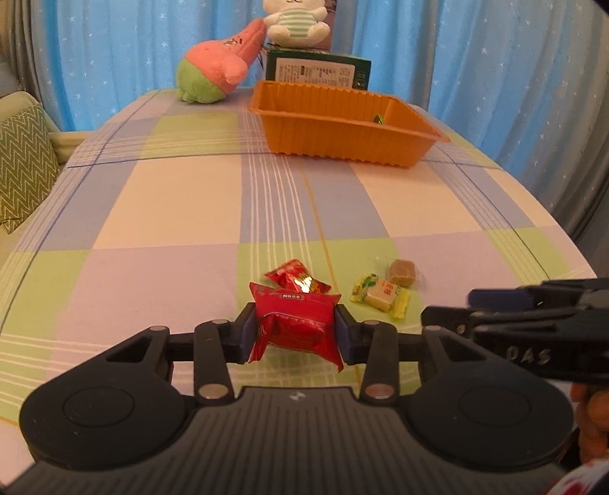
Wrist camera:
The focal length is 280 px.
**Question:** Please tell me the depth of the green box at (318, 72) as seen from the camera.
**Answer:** 18.1 inches.

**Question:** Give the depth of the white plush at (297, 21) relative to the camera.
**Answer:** 16.1 inches.

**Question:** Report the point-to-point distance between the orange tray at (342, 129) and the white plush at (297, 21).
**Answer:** 11.3 inches.

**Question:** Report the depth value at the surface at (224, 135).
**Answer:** 15.9 inches.

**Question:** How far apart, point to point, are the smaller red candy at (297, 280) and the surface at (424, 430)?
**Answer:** 6.3 inches.

